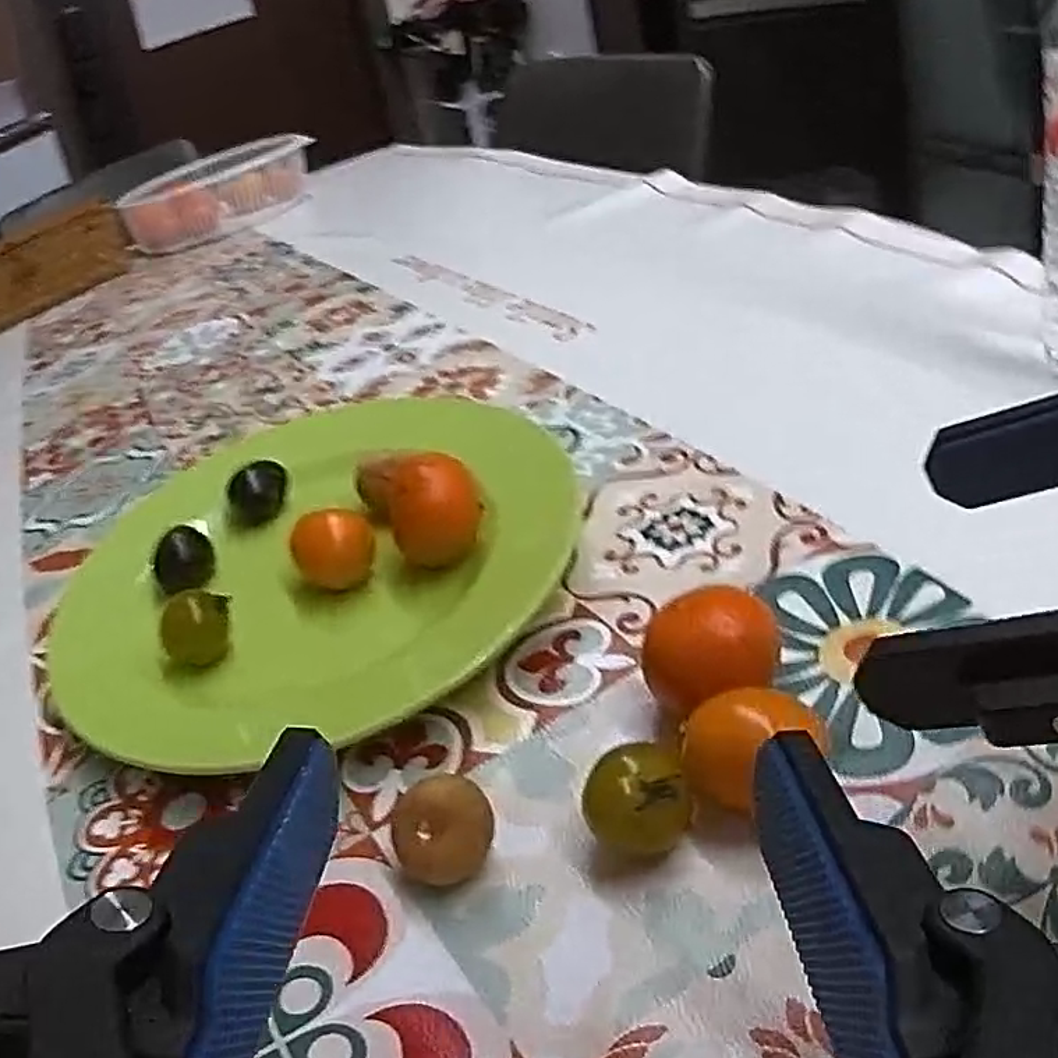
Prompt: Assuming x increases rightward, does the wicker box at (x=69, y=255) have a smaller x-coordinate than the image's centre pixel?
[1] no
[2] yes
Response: 2

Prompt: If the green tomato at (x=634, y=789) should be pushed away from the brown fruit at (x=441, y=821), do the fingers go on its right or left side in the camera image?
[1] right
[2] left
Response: 2

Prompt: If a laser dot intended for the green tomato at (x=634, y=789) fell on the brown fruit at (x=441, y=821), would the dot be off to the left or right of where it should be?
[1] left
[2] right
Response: 1

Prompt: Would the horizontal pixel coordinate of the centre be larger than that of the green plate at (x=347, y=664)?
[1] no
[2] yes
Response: 2

